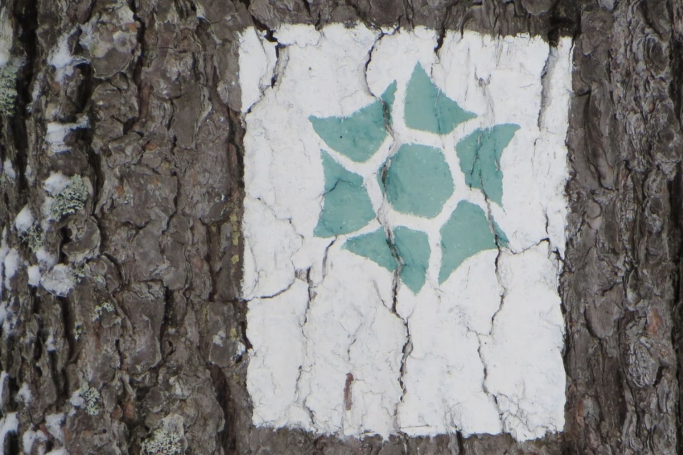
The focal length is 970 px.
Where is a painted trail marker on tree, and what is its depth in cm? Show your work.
Position in the image: (404, 230)
Opposite edges: (394, 31), (414, 432)
Apparent size = √((414 − 394)² + (432 − 31)²) = 401 px
Actual size ≈ 14.2 cm
Distance = focal length × actual size / apparent size = 970 × 14.2 / 401 = 34.3 cm
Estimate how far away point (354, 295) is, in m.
0.34
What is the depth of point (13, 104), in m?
0.35
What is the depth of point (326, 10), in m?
0.34
